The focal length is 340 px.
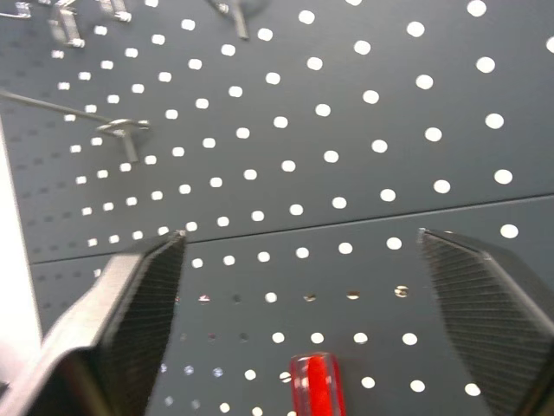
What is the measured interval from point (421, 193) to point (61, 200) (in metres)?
0.272

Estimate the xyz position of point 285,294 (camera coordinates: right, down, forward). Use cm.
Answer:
(0.5, 5.0, 19.8)

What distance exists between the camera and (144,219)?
0.780 ft

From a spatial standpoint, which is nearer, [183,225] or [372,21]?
[372,21]

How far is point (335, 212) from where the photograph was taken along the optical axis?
0.183 metres

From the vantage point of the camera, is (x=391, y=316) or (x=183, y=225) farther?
(x=183, y=225)

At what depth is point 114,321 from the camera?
2.39 inches

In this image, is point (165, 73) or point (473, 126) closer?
point (473, 126)

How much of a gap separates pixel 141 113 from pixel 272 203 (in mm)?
112

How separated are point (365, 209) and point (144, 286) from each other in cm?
13.0

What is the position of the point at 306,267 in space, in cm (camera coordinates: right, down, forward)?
(1.7, 3.3, 19.2)

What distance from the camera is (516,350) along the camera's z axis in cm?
6.4

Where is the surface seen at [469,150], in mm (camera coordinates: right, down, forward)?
(90, -27, 157)

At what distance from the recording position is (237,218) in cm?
20.7

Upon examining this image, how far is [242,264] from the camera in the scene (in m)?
0.208

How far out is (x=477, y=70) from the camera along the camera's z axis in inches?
6.01

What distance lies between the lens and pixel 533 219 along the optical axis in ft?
0.488

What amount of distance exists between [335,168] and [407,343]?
98 millimetres

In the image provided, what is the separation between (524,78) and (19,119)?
357mm

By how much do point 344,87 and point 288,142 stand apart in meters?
0.041

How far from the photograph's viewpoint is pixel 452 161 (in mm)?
160
